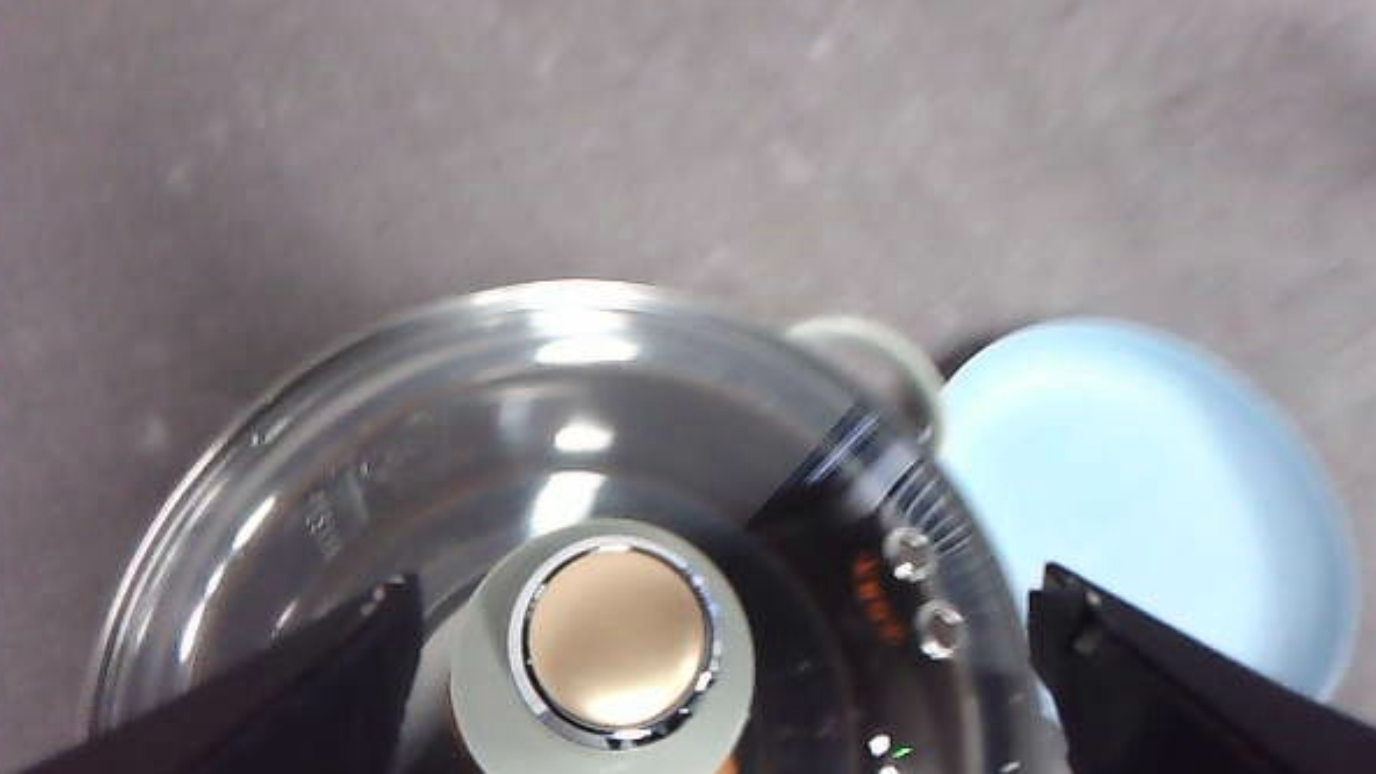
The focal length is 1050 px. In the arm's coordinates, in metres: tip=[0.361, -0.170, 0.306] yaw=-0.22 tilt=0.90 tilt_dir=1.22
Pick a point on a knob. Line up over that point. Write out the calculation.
Knob: at (621, 645)
Going straight down, the gripper lands at: (648, 769)
Gap right in the image ≈ -0.008 m
Gap up in the image ≈ 0.024 m
Image right, in the arm's axes = (cos(yaw), sin(yaw)) = (cos(-0.22), sin(-0.22)) = (0.976, -0.218)
Image up, in the arm's axes = (-sin(yaw), cos(yaw)) = (0.218, 0.976)
Move = gap right · image right + gap up · image up = -0.008 · (0.976, -0.218) + 0.024 · (0.218, 0.976) = (-0.003, 0.025) m
Target = tip + move = (0.361, -0.170) + (-0.003, 0.025) = (0.358, -0.145) m
Distance to move = √((-0.003)² + 0.025²) = 0.025 m
Lined up before the move (within 0.02 m)? 0.025 ≥ 0.02, so no
